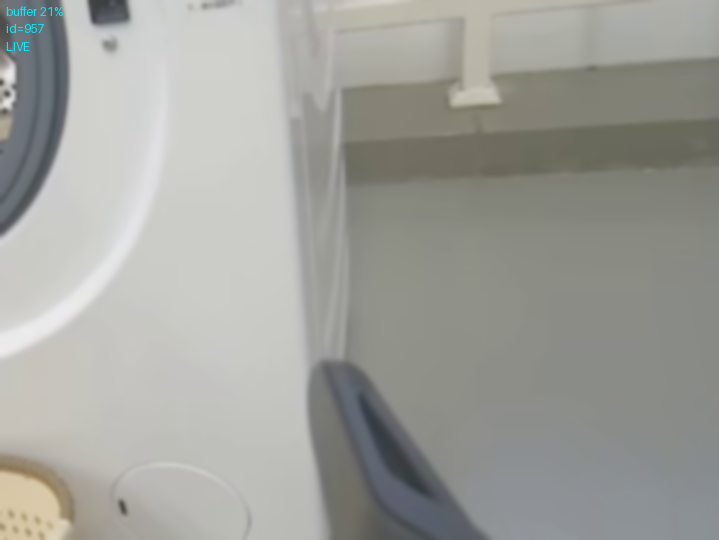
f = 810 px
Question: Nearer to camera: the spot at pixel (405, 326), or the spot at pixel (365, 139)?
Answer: The spot at pixel (405, 326)

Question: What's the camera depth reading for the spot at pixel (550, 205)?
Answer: 114.5 centimetres

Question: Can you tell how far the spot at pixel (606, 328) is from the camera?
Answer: 91.9 centimetres

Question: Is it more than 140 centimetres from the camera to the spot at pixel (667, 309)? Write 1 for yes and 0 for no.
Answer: 0

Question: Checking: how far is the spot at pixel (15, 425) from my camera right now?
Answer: 55.6 centimetres

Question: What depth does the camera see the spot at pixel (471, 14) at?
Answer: 121.9 centimetres

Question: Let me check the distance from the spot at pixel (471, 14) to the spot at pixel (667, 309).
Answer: 51.5 centimetres

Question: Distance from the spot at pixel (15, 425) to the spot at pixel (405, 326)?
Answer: 48.0 centimetres

